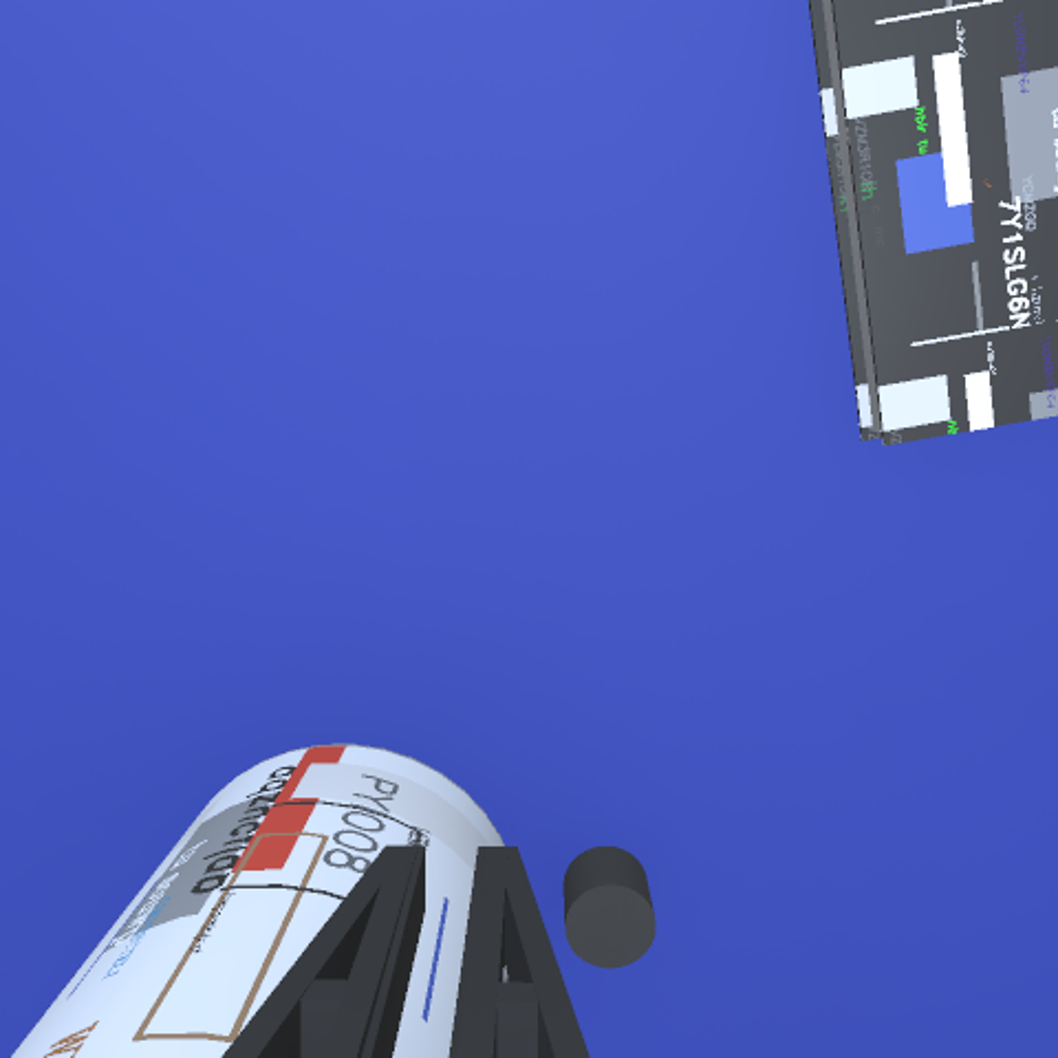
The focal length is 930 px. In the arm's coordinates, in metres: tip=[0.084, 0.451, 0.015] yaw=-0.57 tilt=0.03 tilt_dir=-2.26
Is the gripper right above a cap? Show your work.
Cap: at (609, 907)
Going straight down, the gripper lands at: (484, 693)
Error right in the picture ≈ 0.024 m
Error up in the picture ≈ -0.035 m
Picture right, in the arm's axes = (cos(yaw), sin(yaw)) = (cos(-0.57), sin(-0.57)) = (0.842, -0.540)
Picture up, in the arm's axes = (-sin(yaw), cos(yaw)) = (0.540, 0.842)
Move = error right · picture right + error up · picture up = 0.024 · (0.842, -0.540) + (-0.035) · (0.540, 0.842) = (0.001, -0.042) m
New position = tip + move = (0.084, 0.451) + (0.001, -0.042) = (0.085, 0.409) m
Length of the move = √(0.001² + (-0.042)²) = 0.042 m
Lined up (within 0.02 m)? 0.042 ≥ 0.02, so no
